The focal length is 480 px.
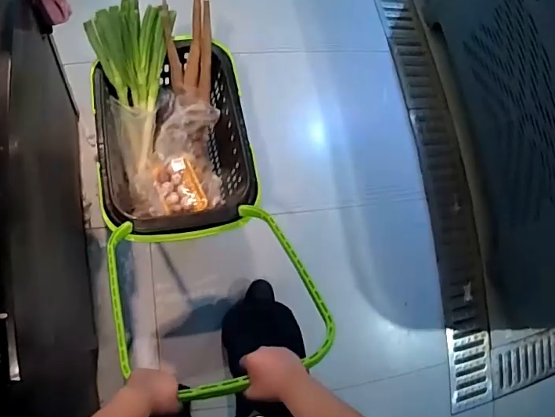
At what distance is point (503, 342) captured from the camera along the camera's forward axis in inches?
63.84

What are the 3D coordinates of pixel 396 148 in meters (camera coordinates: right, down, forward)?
(0.434, -0.206, 1.699)

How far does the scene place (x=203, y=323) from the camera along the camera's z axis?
1.41 metres

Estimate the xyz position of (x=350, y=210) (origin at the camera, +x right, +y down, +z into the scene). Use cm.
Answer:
(25.0, 0.9, 163.5)

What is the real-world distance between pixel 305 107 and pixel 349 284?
640 mm

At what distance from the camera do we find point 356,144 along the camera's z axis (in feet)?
5.55

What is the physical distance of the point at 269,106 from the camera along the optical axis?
1683 mm

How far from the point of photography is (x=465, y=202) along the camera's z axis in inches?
67.05

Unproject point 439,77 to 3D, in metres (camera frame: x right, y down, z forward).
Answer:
(0.672, -0.505, 1.825)

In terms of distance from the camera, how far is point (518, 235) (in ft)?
4.93

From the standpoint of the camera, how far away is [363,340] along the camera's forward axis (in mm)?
1562

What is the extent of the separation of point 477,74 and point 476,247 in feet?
2.05

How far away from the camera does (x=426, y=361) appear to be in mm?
1567

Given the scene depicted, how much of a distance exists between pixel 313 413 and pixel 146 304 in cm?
94.2

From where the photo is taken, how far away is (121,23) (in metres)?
1.08

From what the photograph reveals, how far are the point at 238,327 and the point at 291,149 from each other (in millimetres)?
651
